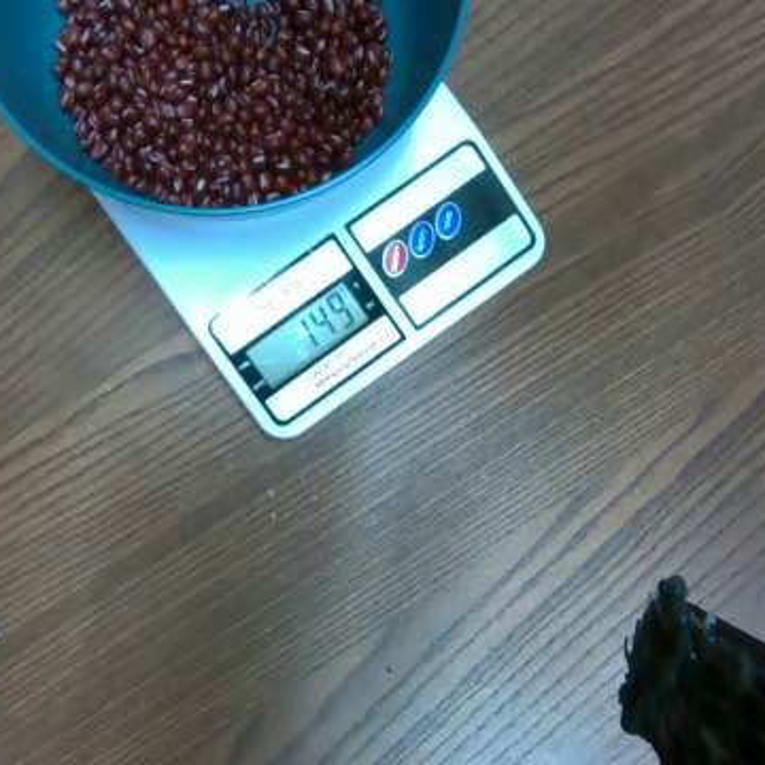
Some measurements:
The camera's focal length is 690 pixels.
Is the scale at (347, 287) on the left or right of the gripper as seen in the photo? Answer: The answer is right.
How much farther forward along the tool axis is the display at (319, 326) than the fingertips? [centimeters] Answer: 21.3 cm in the pointing direction.
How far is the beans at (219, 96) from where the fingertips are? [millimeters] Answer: The beans at (219, 96) is 225 mm away.
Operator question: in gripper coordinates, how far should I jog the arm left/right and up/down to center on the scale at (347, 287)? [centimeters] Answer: Go 1.3 cm to the right and 2.3 cm down.
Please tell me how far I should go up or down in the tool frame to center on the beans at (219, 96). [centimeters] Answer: The TCP, moving up or down in the gripper's own frame to center on the beans at (219, 96), needs to go 5.5 cm up.
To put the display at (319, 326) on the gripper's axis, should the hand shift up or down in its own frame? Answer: The gripper should go down.
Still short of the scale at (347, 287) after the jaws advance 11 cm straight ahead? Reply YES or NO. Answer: YES.
